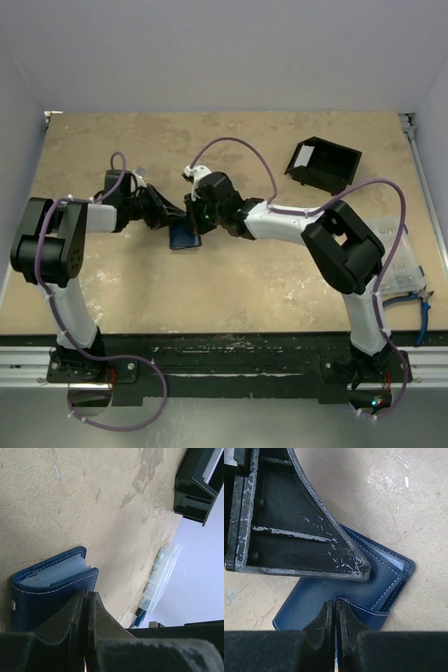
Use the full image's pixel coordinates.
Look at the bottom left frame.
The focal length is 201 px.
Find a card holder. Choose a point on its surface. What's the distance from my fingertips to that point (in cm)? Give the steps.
Where the fingertips would meet: at (87, 594), depth ≈ 14.8 cm
Card holder: at (46, 595), depth ≈ 11.8 cm
Ahead = object depth − fingertip depth = 11.8 − 14.8 = -3.0 cm
Right of the fingertips ≈ -2.2 cm
Down from the fingertips ≈ -0.5 cm
Distance = √(ahead² + right² + down²) = √((-3.0)² + (-2.2)² + (-0.5)²) = 3.8 cm
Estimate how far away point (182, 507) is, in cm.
44.5
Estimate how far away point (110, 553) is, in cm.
23.9
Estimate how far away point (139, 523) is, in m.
0.29
